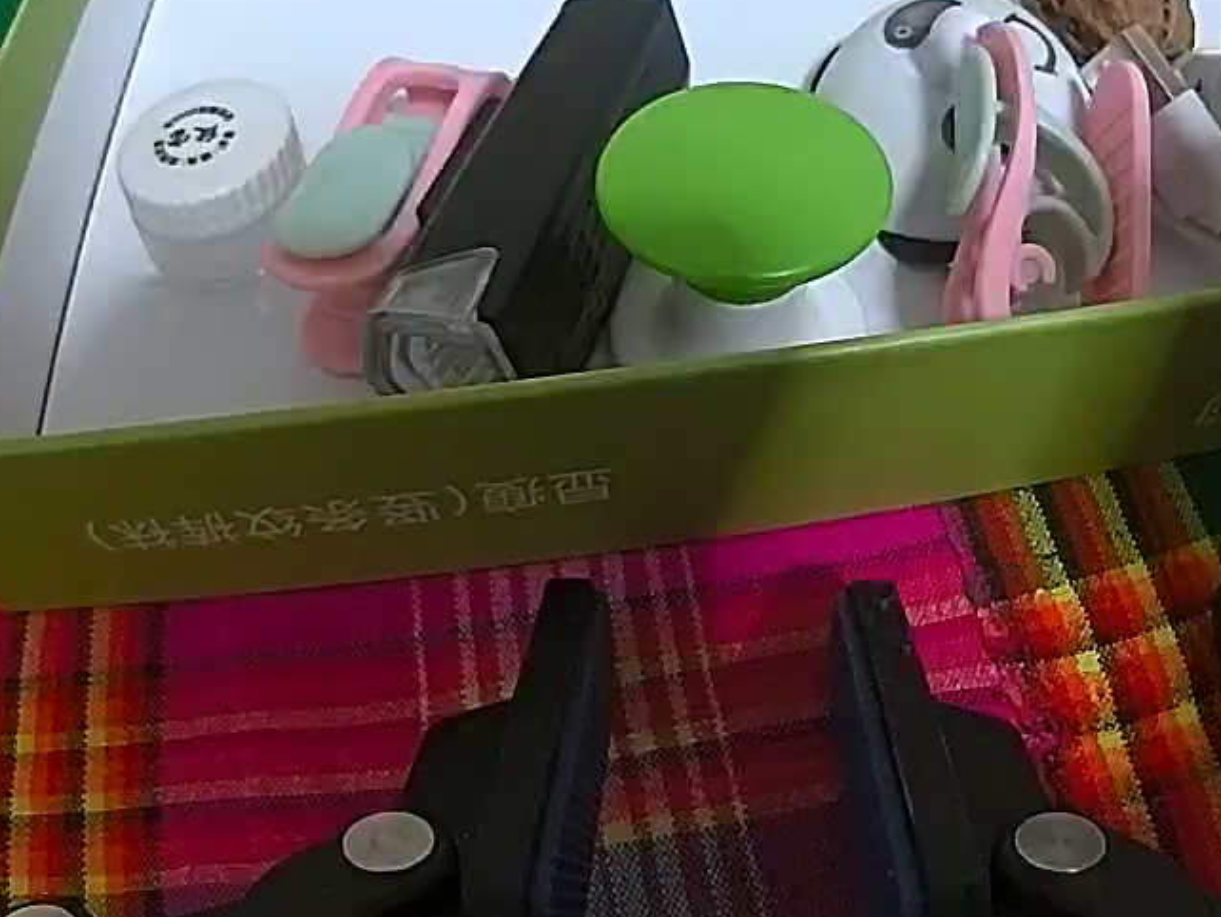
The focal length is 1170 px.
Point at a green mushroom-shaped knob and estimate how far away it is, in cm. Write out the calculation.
Location: (742, 195)
Edge pixels: (609, 229), (890, 199)
Size in pixels = √((890 − 609)² + (229 − 199)²) = 283 px
Real size ≈ 3.2 cm
Depth = focal length × real size ÷ size in pixels = 1170 × 3.2 ÷ 283 = 13.2 cm
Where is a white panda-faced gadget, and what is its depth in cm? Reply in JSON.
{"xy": [919, 58], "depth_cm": 16.5}
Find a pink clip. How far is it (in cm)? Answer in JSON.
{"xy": [371, 219], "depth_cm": 13.9}
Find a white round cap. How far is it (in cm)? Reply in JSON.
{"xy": [210, 175], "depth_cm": 14.9}
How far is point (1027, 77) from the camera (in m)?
0.142
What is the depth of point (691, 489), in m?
0.127
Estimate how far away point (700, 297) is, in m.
0.130
